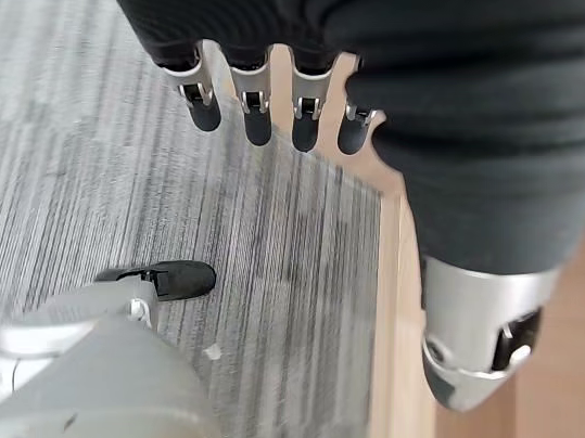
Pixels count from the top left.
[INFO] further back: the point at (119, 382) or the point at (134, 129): the point at (134, 129)
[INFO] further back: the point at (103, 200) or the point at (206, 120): the point at (103, 200)
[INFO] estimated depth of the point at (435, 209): 7.3 cm
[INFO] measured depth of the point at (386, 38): 5.9 cm
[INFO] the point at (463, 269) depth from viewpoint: 7.6 cm
